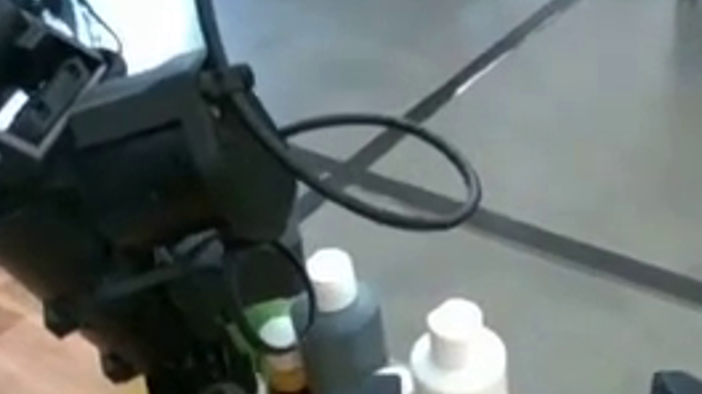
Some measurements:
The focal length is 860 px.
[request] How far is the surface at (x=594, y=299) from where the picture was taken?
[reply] roughly 1.831 metres
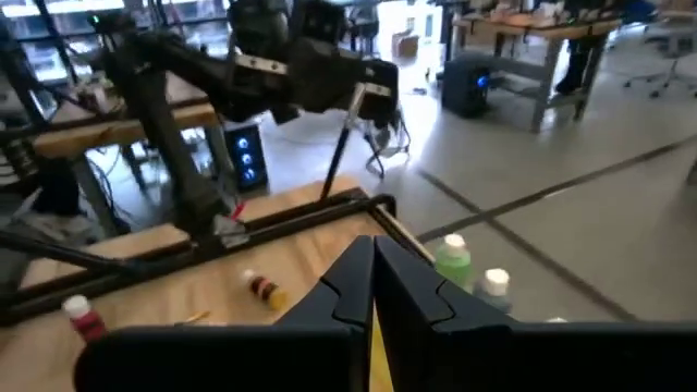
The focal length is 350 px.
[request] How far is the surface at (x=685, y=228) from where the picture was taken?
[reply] roughly 1.948 metres
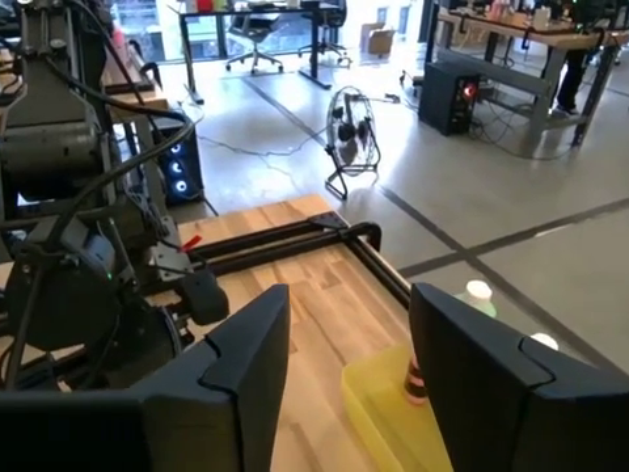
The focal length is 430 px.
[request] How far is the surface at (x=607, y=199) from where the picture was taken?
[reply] roughly 2.678 metres
